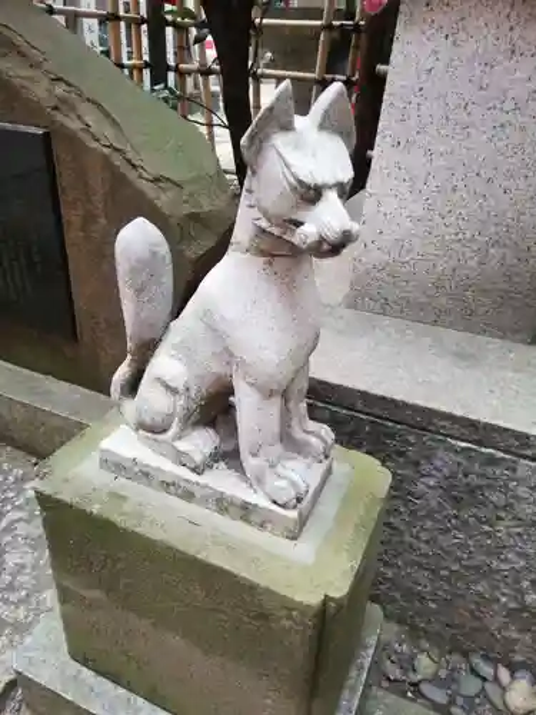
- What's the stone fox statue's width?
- That'd be about 0.263 m.
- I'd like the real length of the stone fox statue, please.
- 0.510 m or so.
